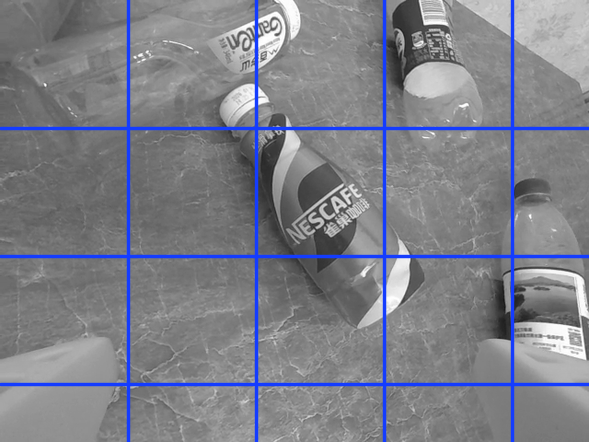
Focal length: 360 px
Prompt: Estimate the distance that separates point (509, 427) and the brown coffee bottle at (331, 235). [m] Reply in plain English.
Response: The distance is about 0.129 m.

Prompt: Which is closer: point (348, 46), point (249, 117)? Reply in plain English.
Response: Point (249, 117) is the nearer one.

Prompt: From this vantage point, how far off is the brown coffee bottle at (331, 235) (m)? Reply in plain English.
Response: Somewhere near 0.201 m.

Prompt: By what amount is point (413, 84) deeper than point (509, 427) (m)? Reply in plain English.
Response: Depth difference is 0.245 m.

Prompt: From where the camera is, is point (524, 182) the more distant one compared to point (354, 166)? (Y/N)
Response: Y

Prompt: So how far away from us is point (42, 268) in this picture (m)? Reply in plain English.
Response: About 0.174 m from the camera.

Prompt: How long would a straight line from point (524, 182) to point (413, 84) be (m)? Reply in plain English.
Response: About 0.155 m, straight-line.

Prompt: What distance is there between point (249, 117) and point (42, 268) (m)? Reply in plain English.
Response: Best guess: 0.139 m.

